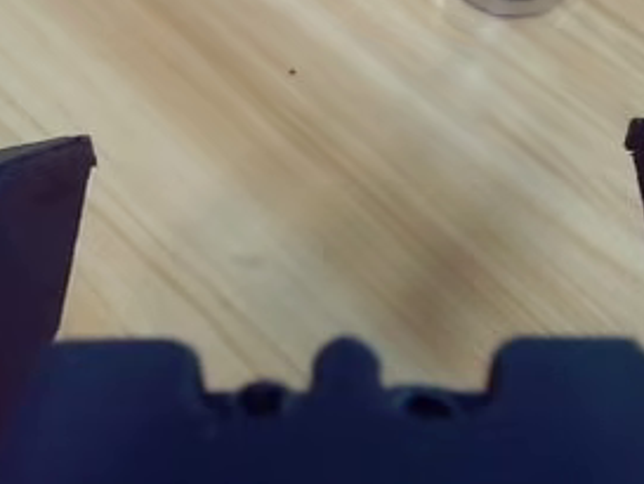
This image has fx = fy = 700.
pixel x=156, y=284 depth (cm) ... 29.6
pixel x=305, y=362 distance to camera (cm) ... 28.6
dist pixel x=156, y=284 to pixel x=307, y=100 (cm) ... 10.5
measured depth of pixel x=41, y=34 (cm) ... 33.0
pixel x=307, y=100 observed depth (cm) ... 31.7
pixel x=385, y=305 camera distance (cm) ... 29.0
